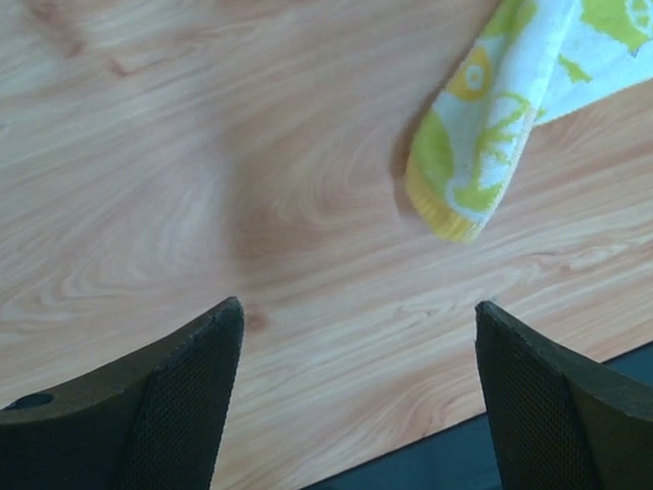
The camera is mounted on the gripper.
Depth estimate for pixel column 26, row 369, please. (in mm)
~263 millimeters
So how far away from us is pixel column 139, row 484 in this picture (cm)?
~8.3 centimeters
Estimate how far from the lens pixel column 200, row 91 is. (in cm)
~23.5 centimeters
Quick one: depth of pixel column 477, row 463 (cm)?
~30.7 centimeters
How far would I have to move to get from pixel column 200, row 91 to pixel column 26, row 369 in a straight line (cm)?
~17.2 centimeters
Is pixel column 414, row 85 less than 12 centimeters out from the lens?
No
